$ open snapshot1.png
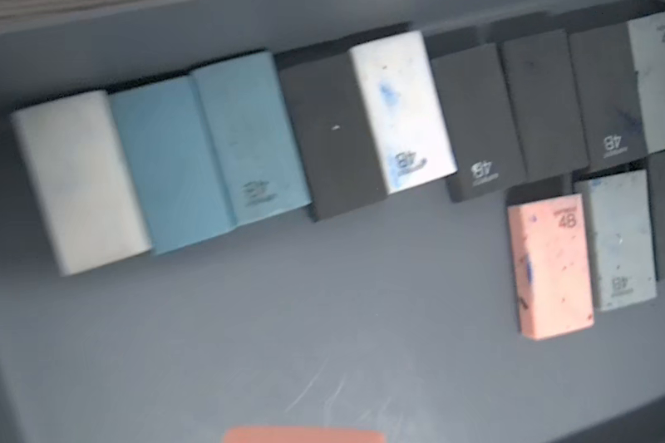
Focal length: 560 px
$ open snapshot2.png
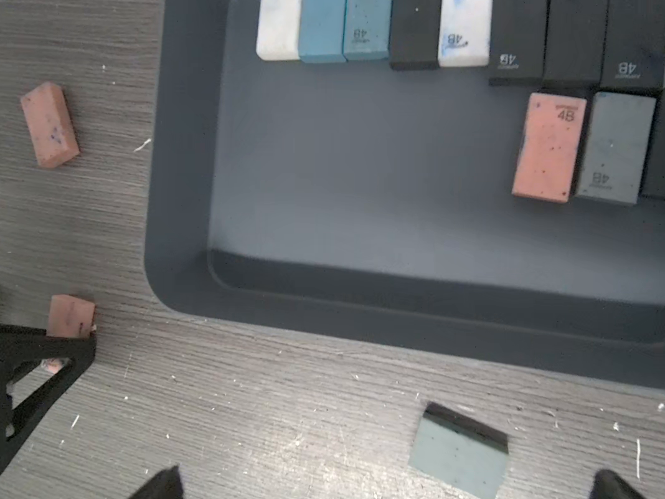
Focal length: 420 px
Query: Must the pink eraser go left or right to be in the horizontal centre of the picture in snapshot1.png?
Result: Left.
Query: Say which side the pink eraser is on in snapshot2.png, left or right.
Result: Right.
